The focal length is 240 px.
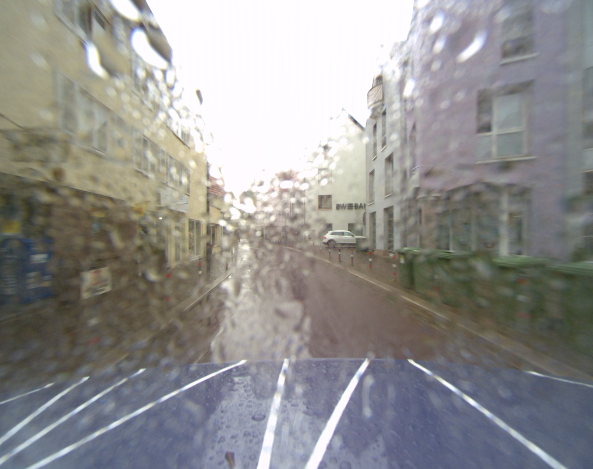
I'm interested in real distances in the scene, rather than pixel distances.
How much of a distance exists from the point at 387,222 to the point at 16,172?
14568 millimetres

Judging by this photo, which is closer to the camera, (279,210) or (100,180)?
(100,180)

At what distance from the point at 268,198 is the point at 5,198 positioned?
34.6 metres

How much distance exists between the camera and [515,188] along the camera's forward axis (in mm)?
7295

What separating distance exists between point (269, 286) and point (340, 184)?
2193 centimetres

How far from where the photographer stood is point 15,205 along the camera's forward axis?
440 centimetres

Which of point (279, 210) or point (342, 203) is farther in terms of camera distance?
point (279, 210)

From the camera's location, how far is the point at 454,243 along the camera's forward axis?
9449 mm

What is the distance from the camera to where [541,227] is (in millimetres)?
7034

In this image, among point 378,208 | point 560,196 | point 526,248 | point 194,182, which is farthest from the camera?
point 378,208

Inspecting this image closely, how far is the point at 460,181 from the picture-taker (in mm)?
7650

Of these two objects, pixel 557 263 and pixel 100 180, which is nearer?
pixel 100 180

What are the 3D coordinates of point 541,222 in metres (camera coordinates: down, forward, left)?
(-0.34, 7.03, -6.85)

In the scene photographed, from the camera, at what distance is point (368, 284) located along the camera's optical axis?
7.56m

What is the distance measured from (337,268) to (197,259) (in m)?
8.64

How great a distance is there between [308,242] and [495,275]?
80.8ft

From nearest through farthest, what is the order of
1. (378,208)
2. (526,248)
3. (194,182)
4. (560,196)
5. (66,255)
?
(66,255) → (560,196) → (526,248) → (194,182) → (378,208)

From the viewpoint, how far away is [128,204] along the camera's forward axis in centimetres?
766

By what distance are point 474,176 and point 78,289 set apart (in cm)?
1071

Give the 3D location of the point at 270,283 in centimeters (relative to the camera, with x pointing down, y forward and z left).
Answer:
(169, 836, 91)

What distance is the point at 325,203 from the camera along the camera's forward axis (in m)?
28.2

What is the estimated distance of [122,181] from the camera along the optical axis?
740 cm

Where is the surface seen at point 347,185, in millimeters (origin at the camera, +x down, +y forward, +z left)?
(-5528, 27535, -5675)
